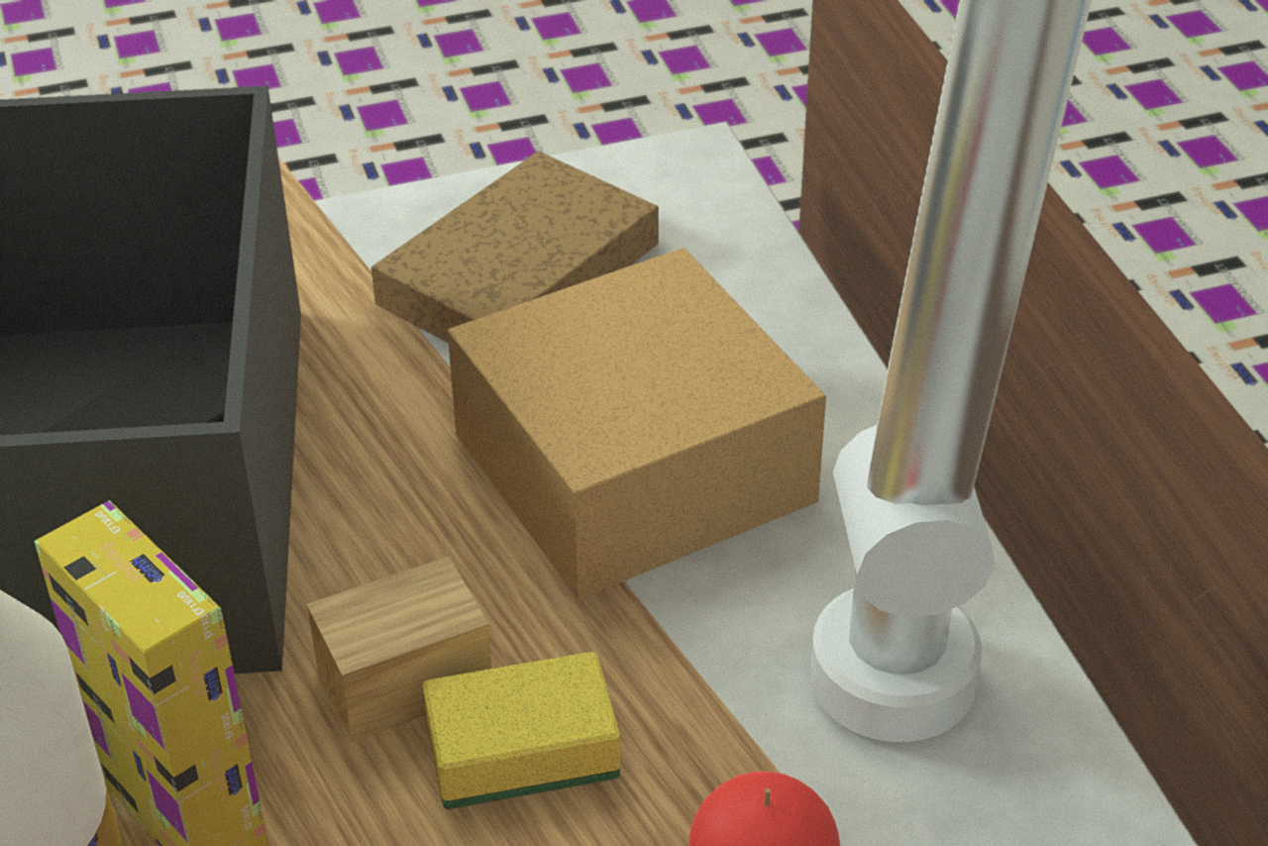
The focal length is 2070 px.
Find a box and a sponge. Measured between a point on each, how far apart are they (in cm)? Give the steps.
Box: at (514, 246), depth: about 131.4 cm
Sponge: at (521, 730), depth: about 101.7 cm
Difference across the image: about 26.4 cm
Depth difference = 131.4 - 101.7 = 29.7 cm
Straight-line distance = sqrt(difference across the image^2 + depth difference^2) = sqrt(26.4^2 + 29.7^2) = 39.7 cm
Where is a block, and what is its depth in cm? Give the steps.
Position in the image: (396, 644)
Opposite edges: (320, 676), (484, 617)
Span in pixels = sqrt((484 - 320)^2 + (676 - 617)^2) = 174 px
Actual span: about 9.2 cm
Distance from the camera = focal length * actual span / span in pixels = 2070 * 9.2 / 174 = 109.4 cm
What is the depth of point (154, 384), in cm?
124.0
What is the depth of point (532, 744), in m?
1.011
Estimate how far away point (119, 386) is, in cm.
123.9
